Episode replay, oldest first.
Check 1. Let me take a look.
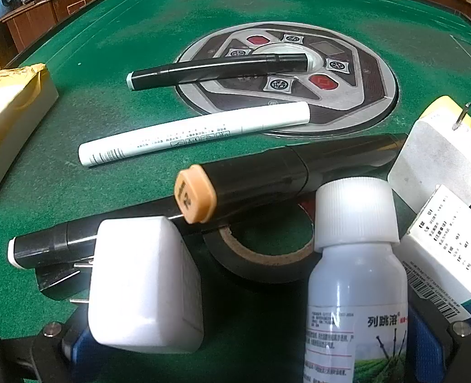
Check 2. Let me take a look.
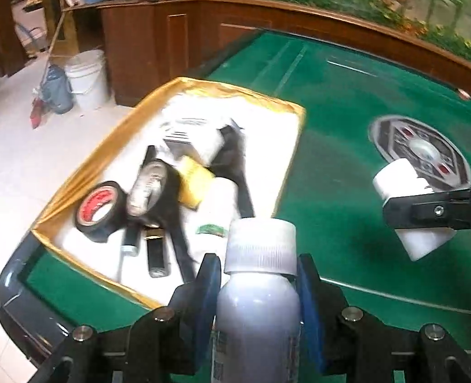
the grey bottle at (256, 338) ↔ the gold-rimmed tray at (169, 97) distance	13 in
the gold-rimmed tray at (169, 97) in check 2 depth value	14 in
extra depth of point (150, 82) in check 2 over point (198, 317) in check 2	56 in
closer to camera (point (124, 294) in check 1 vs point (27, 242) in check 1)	point (124, 294) in check 1
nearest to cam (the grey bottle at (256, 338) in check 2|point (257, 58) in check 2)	the grey bottle at (256, 338) in check 2
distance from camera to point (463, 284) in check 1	3 in
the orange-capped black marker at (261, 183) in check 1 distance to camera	4 in
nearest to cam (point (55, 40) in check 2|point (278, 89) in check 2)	point (278, 89) in check 2
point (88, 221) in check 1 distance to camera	4 in
